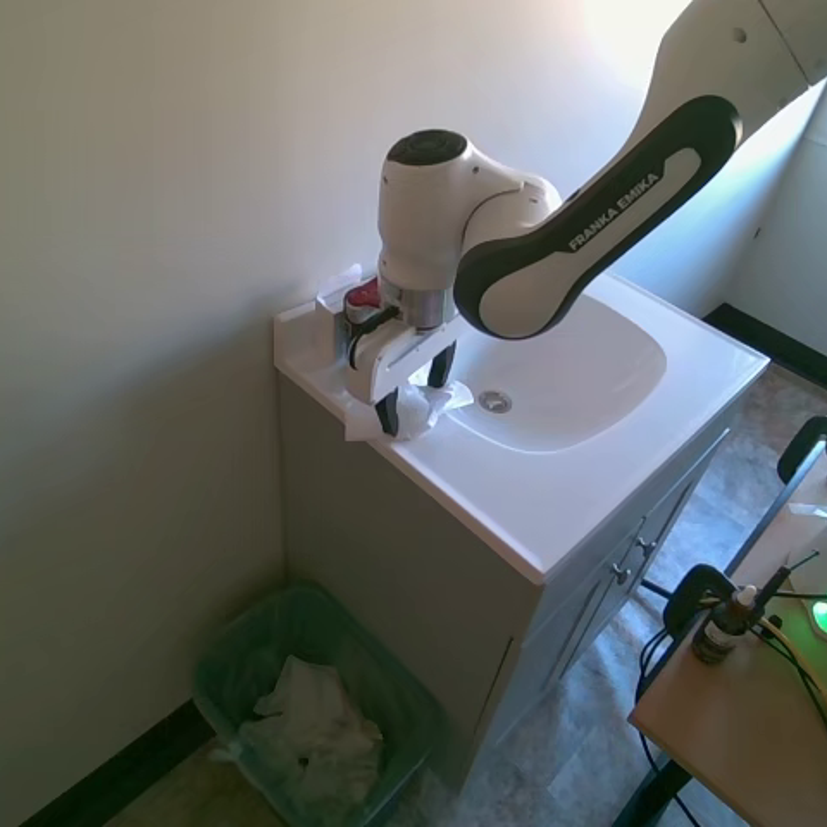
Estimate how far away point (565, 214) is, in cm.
53.6
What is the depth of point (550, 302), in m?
0.569
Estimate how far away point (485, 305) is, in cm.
57.2
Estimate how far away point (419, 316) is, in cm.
69.0
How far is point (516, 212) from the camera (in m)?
0.597
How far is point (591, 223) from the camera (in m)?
0.530
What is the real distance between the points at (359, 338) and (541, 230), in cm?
21.6
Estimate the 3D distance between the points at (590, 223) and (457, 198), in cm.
13.5
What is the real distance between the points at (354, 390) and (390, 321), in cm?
8.4
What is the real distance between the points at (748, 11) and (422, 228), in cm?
29.3
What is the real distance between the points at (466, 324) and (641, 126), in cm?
33.8
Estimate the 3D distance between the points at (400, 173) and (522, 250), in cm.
13.7
